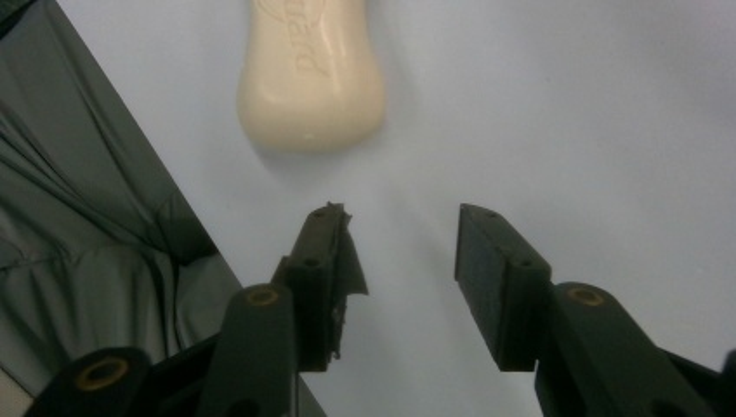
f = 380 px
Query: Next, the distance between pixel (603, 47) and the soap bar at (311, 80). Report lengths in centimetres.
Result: 10.2 centimetres
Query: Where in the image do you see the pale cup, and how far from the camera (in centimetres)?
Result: I don't see any pale cup in this image.
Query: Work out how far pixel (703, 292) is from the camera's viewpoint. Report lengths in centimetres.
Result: 13.2 centimetres
